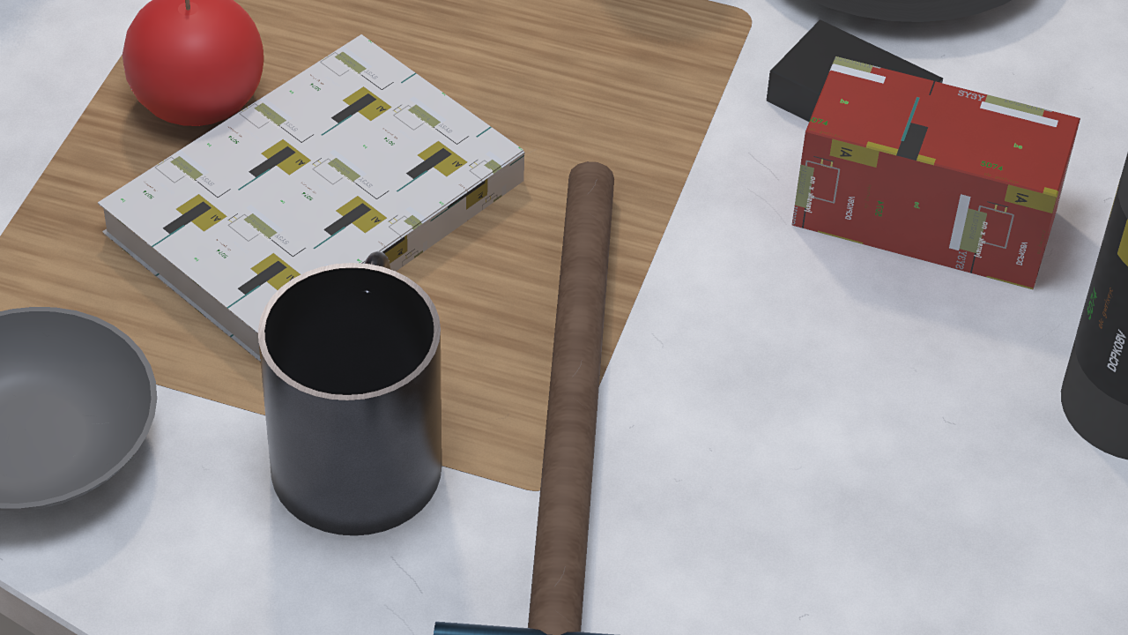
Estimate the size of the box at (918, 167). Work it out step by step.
Physical span: about 13.6 cm
Endpoints: (804, 138), (1057, 204)
Apparent span = sqrt((1057 - 804)^2 + (204 - 138)^2) = 261 px
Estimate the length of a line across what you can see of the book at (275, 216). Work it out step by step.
Physical span: about 19.2 cm
Endpoints: (170, 288), (451, 99)
Apparent span = sqrt((451 - 170)^2 + (288 - 99)^2) = 339 px
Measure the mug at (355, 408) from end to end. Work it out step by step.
Physical span: about 13.3 cm
Endpoints: (342, 263), (367, 534)
Apparent span = sqrt((367 - 342)^2 + (534 - 263)^2) = 272 px
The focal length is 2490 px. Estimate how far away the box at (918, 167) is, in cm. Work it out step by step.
Distance from the camera = focal length * physical span / apparent span = 2490 * 13.6 / 261 = 129.7 cm
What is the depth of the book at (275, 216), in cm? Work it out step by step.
Distance from the camera = focal length * physical span / apparent span = 2490 * 19.2 / 339 = 141.0 cm
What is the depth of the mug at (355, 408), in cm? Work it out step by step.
Distance from the camera = focal length * physical span / apparent span = 2490 * 13.3 / 272 = 121.8 cm
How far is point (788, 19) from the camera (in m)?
1.472
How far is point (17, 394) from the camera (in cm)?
126.0
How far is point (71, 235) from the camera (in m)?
1.339
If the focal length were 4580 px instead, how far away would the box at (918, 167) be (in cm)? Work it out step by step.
Distance from the camera = focal length * physical span / apparent span = 4580 * 13.6 / 261 = 238.7 cm
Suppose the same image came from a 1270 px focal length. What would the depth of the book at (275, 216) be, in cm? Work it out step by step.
Distance from the camera = focal length * physical span / apparent span = 1270 * 19.2 / 339 = 71.9 cm
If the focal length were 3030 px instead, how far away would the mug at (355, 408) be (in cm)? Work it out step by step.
Distance from the camera = focal length * physical span / apparent span = 3030 * 13.3 / 272 = 148.2 cm
